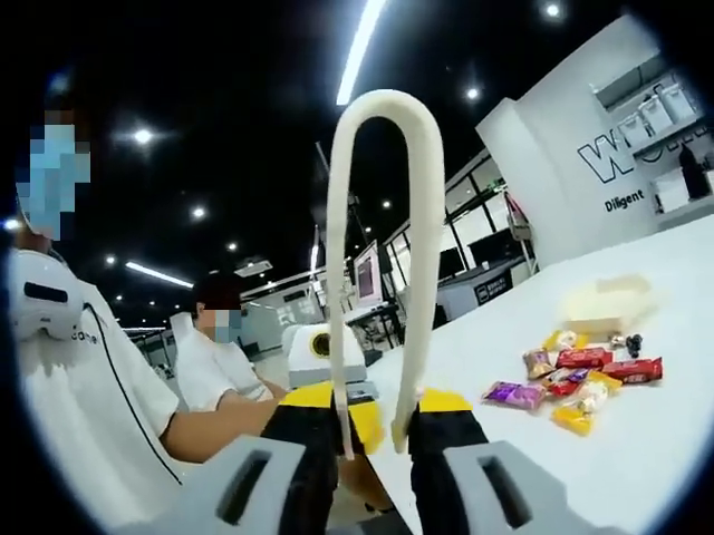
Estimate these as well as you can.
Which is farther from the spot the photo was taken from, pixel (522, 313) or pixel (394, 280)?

Pixel (394, 280)

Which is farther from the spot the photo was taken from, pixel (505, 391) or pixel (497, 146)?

Pixel (497, 146)

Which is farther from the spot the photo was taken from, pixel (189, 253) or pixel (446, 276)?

Pixel (189, 253)

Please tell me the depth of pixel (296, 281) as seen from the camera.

4.93m

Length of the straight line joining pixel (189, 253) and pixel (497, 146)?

5.21m

